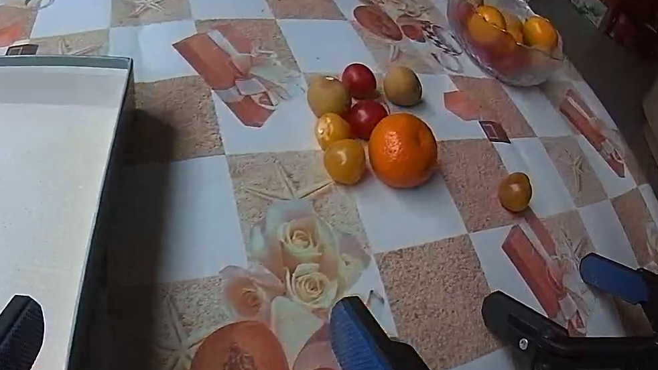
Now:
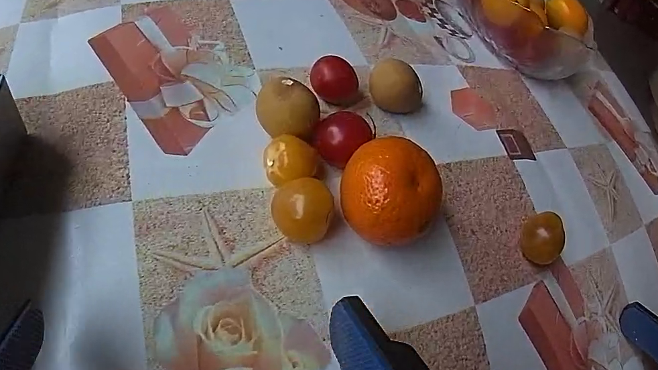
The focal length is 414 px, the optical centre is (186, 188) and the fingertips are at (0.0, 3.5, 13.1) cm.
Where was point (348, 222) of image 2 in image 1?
[374, 171]
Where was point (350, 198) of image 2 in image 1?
[376, 152]
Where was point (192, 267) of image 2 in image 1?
[272, 197]
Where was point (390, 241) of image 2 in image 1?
[404, 183]
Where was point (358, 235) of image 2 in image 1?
[381, 181]
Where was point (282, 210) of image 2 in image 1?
[331, 159]
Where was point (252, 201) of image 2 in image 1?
[309, 158]
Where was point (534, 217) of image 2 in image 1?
[508, 177]
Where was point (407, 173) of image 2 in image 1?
[413, 134]
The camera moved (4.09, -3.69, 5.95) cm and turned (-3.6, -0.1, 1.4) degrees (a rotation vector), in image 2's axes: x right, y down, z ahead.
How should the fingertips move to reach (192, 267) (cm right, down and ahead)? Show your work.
In image 1: (272, 197)
Lens distortion: small
With the camera's turn undone = (272, 197) rotated by (3.6, 0.1, -1.4) degrees = (273, 169)
Disparity in y = 169 − 267 = -98 px
Pixels from centre = 169 − 188 = -19 px
Depth = (focal length × move down − pixels from centre × move ahead) / disparity = (414 × (-3.69) − (-19) × 5.95) / (-98) = (-1527.66 − (-113.05)) / (-98) = -1414.61 / (-98) = 14.4 cm
Right of the camera = (x − centre x) × depth / focal length = (192 − 186) × 14.4 / 414 = 0.2 cm
Down from the camera = (y − centre y) × depth / focal length = (267 − 188) × 14.4 / 414 = 2.7 cm
Offset = (right, down, depth) − fingertips = (0.2, 2.7, 14.4) − (0.0, 3.5, 13.1) = (0.2, -0.8, 1.3) cm
Between the fingers? no
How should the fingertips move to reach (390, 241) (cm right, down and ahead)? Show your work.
In image 1: (404, 183)
Lens distortion: too large to triangulate
Estimated depth ≈ 12.9 cm
Right of the camera ≈ 7.0 cm
Down from the camera ≈ 1.8 cm
Offset = (right, down, depth) − fingertips = (7.0, 1.8, 12.9) − (0.0, 3.5, 13.1) = (7.0, -1.7, -0.2) cm
Between the fingers? no
